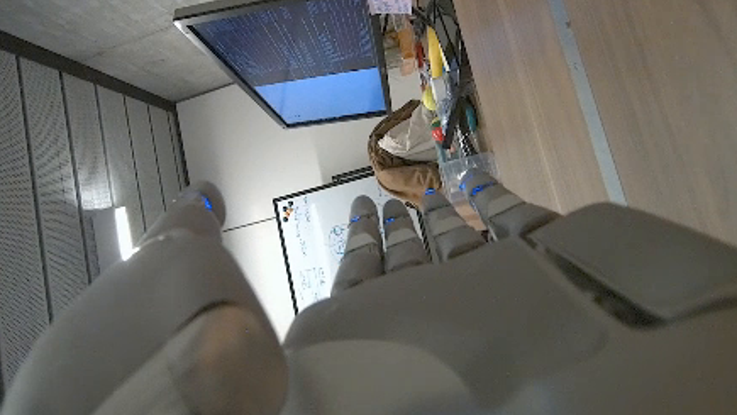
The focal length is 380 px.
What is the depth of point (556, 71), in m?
0.272
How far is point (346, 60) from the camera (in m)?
0.864
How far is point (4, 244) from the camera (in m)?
1.340
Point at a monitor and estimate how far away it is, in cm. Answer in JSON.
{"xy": [290, 38], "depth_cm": 76.2}
